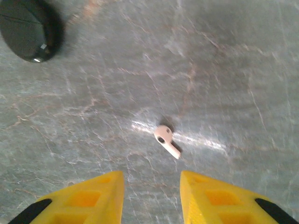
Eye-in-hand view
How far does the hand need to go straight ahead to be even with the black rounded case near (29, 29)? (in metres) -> 0.074 m more.
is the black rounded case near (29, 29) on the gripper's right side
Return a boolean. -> False
